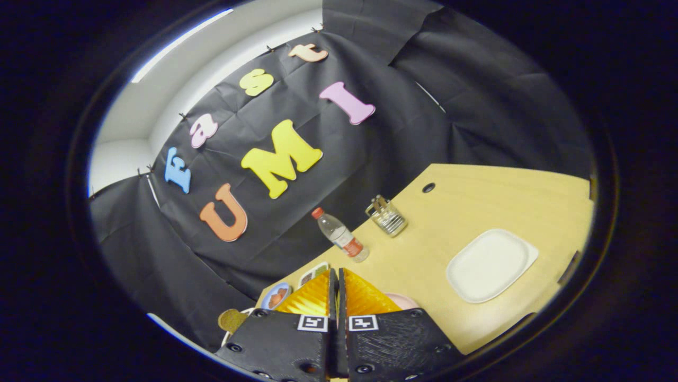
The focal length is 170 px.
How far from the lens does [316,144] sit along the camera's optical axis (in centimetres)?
80.3

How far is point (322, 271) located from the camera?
57.5 centimetres

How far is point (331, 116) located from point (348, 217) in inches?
23.40

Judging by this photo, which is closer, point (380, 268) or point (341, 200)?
point (380, 268)

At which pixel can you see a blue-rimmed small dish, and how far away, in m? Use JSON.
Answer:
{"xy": [275, 297], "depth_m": 0.548}

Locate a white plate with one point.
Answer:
(492, 263)

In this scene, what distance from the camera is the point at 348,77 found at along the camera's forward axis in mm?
737

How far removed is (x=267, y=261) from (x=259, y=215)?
0.310 meters

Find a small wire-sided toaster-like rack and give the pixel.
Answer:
(386, 217)

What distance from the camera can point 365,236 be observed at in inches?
25.08

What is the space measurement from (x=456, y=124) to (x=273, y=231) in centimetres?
122.4

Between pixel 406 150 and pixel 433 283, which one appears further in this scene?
pixel 406 150

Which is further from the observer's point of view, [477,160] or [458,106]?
[477,160]

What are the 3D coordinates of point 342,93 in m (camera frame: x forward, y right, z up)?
(0.758, -0.009, 0.614)

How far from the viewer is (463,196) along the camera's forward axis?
0.410m

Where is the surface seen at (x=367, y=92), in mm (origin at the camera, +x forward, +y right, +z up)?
(766, 129, 631)

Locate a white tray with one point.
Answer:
(313, 273)

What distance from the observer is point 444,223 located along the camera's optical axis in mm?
389

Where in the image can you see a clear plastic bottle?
(341,235)

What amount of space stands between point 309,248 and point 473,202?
0.785 m

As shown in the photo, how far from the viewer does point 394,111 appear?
78.7 cm

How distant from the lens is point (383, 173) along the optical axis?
0.854 m
